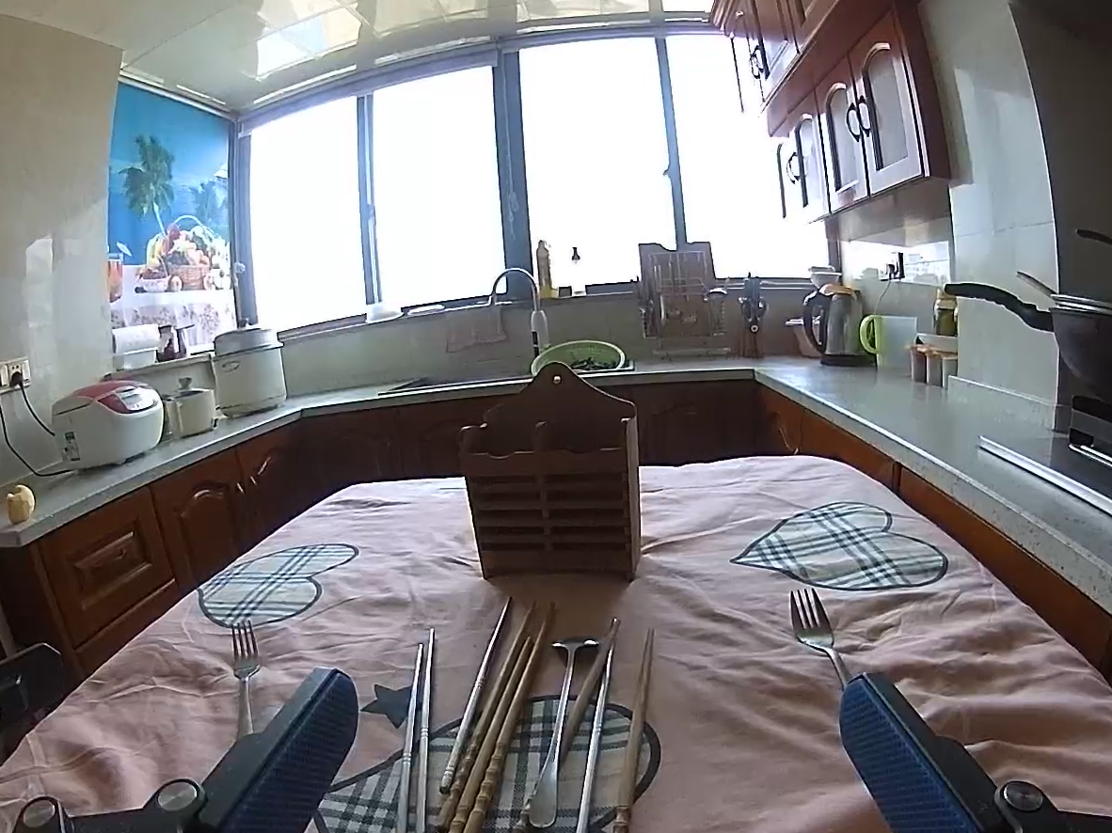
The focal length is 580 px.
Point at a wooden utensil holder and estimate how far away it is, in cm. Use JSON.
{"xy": [548, 464], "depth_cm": 45.7}
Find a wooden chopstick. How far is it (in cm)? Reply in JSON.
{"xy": [638, 711], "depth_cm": 30.6}
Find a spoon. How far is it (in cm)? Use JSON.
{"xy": [544, 799], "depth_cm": 24.4}
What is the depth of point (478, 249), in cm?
204.8
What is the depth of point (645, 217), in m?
1.98
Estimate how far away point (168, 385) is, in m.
1.50
